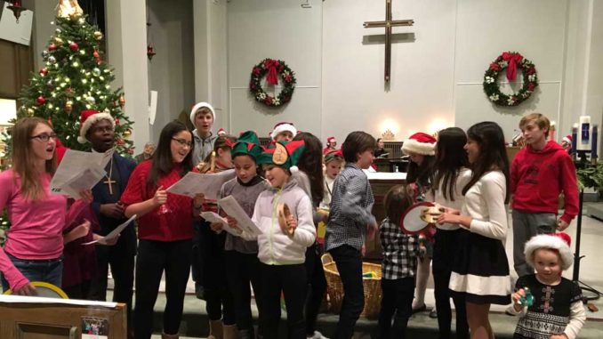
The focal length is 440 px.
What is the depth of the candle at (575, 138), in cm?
419.1
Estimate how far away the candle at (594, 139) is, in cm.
450.4
